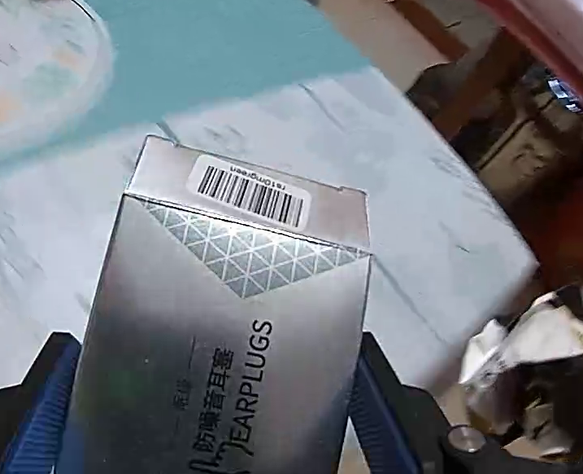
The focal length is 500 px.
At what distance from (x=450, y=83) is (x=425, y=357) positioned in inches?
54.91

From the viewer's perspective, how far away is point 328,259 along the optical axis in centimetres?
11.2

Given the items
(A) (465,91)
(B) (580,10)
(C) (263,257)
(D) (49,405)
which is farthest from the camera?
(A) (465,91)

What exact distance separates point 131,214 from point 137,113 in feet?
0.721

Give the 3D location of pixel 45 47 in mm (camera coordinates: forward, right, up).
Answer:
(300, -168, 132)

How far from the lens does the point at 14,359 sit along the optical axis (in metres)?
0.195

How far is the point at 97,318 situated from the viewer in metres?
0.096

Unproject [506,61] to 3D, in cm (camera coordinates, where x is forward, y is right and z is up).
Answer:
(115.6, 56.9, 43.6)

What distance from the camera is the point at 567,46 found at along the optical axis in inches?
34.36

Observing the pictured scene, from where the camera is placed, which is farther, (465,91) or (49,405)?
(465,91)

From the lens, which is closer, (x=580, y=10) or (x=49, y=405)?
(x=49, y=405)

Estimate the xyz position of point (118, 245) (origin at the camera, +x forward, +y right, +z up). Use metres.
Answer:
(0.100, -0.036, -0.002)

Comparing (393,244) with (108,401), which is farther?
(393,244)

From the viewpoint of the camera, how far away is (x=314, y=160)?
0.340 meters

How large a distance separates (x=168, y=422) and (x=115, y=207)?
0.613 ft

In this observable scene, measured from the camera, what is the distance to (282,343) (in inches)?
4.06

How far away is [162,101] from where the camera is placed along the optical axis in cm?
31.3

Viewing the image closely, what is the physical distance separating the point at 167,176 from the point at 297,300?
40mm

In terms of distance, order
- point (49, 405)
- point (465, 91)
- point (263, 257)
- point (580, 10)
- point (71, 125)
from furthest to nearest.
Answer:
1. point (465, 91)
2. point (580, 10)
3. point (71, 125)
4. point (263, 257)
5. point (49, 405)

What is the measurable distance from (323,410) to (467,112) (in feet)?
4.573

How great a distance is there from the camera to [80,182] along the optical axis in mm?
257

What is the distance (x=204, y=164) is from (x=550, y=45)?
104.9 centimetres

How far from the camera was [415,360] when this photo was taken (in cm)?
28.7
